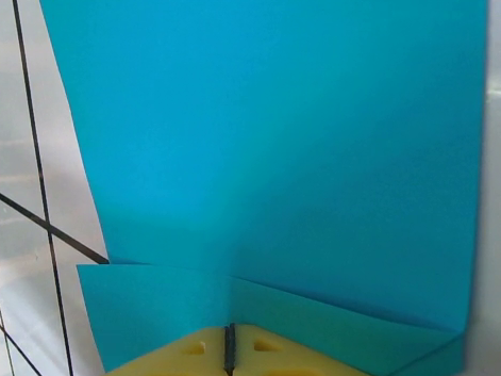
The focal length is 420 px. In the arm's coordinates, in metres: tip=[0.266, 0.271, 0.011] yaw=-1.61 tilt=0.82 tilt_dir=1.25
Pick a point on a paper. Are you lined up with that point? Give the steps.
Paper: at (276, 126)
Spot straight below the gripper: (238, 345)
Error right in the picture ~ 0.011 m
Error up in the picture ~ 0.049 m
Picture right, in the arm's axes = (cos(yaw), sin(yaw)) = (cos(-1.61), sin(-1.61)) = (-0.039, -0.999)
Picture up, in the arm's axes = (-sin(yaw), cos(yaw)) = (0.999, -0.039)
Move = error right * picture right + error up * picture up = 0.011 * (-0.039, -0.999) + 0.049 * (0.999, -0.039) = (0.049, -0.013) m
Target = tip + move = (0.266, 0.271) + (0.049, -0.013) = (0.315, 0.258) m
Distance to move = sqrt(0.049**2 + (-0.013)**2) = 0.051 m
Lined up (within 0.02 m)? 0.051 >= 0.02, so no
